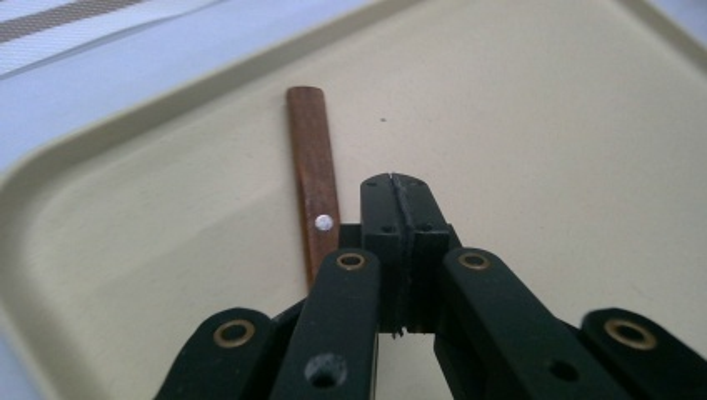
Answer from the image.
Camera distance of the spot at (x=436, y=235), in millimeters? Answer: Approx. 80 mm.
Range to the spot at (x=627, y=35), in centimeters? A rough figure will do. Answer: Approx. 24 cm.
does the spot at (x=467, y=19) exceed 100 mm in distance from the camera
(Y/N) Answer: Y.
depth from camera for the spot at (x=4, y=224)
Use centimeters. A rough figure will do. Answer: Approx. 11 cm.
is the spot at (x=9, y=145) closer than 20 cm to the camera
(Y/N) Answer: Y.
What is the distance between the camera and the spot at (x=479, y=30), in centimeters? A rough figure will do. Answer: Approx. 21 cm.
